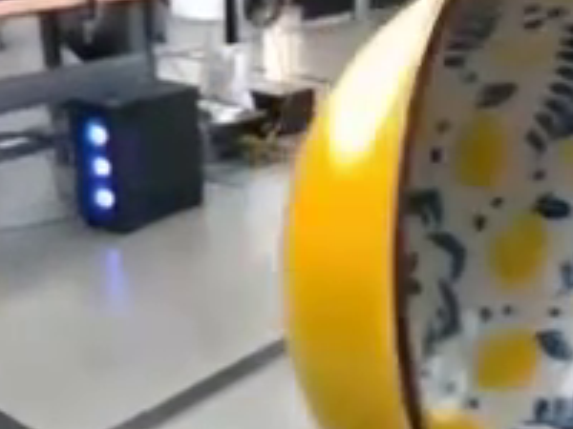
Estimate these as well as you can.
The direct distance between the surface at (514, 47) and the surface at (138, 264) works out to 329.0 cm.
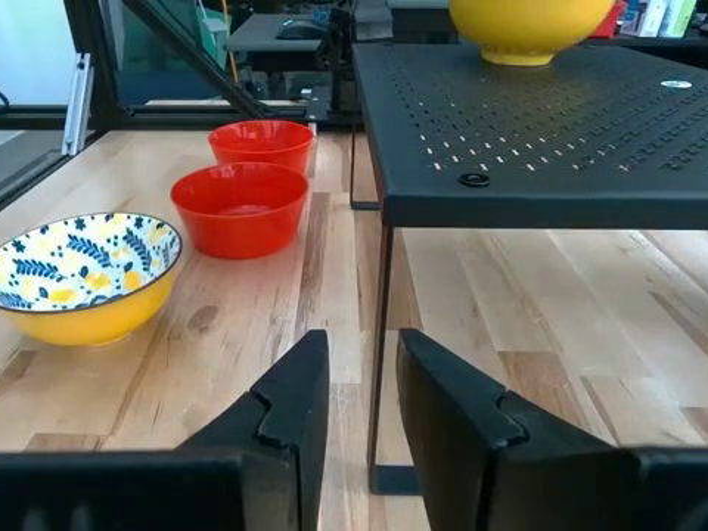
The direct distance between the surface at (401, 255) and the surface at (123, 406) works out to 24.3 cm.
